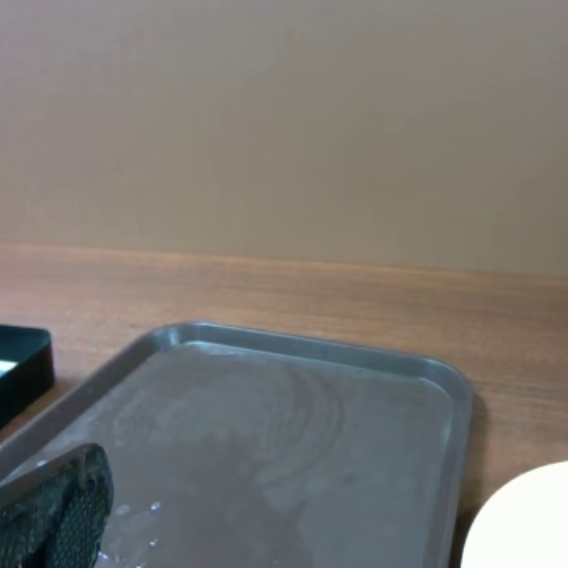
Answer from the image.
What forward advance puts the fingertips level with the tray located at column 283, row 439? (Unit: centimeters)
21.0
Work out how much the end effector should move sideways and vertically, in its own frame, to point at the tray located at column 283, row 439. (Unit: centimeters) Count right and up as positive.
(-5.3, -17.9)
